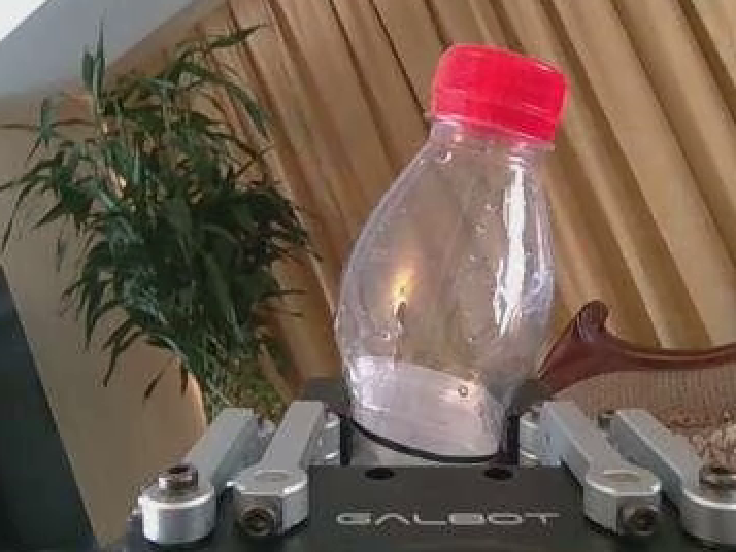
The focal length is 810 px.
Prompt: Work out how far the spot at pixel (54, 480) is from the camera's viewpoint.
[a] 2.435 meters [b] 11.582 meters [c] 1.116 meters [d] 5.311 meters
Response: [a] 2.435 meters

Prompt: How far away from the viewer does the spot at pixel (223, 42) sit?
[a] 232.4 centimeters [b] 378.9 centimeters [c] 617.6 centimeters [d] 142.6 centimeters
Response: [a] 232.4 centimeters

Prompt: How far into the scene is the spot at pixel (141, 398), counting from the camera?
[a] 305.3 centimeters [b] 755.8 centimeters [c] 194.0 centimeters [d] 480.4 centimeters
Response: [a] 305.3 centimeters

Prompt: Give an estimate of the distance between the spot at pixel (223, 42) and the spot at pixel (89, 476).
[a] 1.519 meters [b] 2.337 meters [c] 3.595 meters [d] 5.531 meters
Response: [a] 1.519 meters

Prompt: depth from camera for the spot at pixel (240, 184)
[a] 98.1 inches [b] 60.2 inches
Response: [a] 98.1 inches

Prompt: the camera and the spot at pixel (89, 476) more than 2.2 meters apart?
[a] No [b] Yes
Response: [b] Yes

